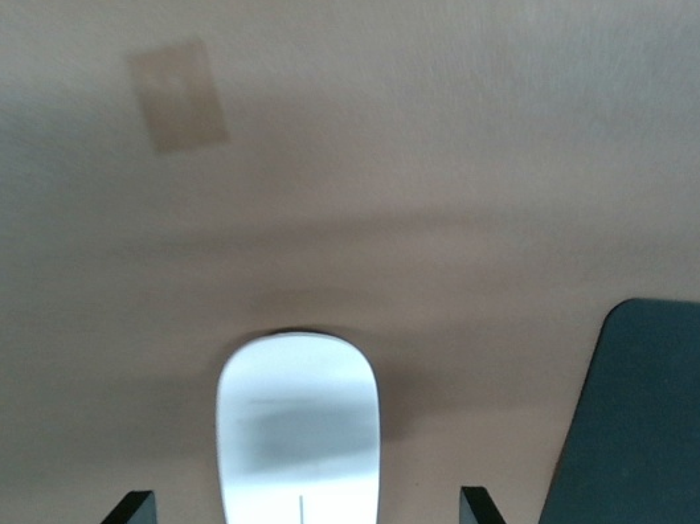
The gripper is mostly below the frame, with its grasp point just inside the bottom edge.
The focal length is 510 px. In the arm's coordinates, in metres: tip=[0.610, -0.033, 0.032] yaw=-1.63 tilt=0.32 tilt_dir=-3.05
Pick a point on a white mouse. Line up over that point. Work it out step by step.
White mouse: at (299, 408)
Where the gripper would land: (310, 443)
Offset right in the picture ≈ -0.004 m
Offset up in the picture ≈ 0.015 m
Picture right, in the arm's axes = (cos(yaw), sin(yaw)) = (cos(-1.63), sin(-1.63)) = (-0.059, -0.998)
Picture up, in the arm's axes = (-sin(yaw), cos(yaw)) = (0.998, -0.059)
Move = offset right × picture right + offset up × picture up = -0.004 × (-0.059, -0.998) + 0.015 × (0.998, -0.059) = (0.015, 0.003) m
New position = tip + move = (0.610, -0.033) + (0.015, 0.003) = (0.625, -0.030) m
Length of the move = √(0.015² + 0.003²) = 0.015 m
Lined up before the move (within 0.02 m)? 0.015 < 0.02, so yes
